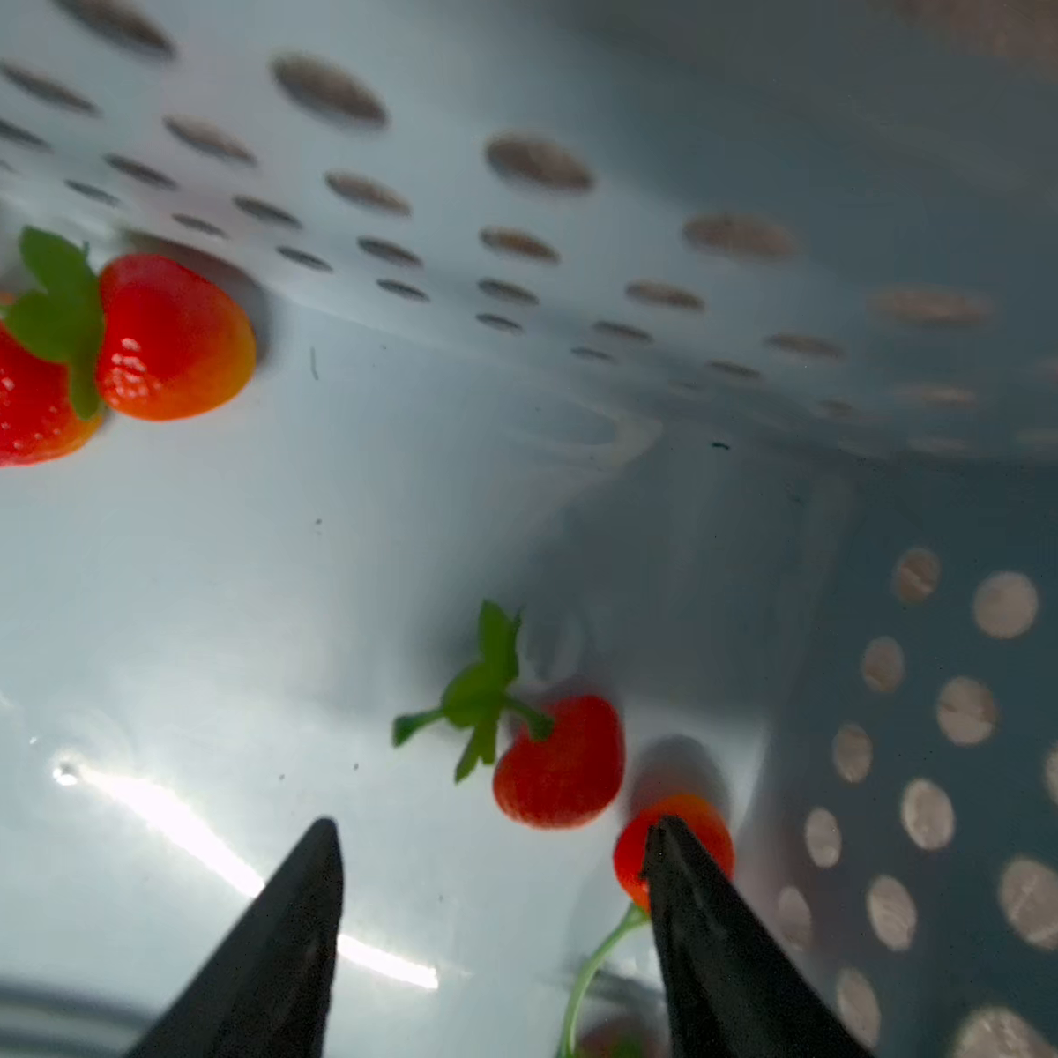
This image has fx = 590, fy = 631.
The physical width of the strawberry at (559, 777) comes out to 0.7 in.
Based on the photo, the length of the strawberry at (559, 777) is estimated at 1.1 in.
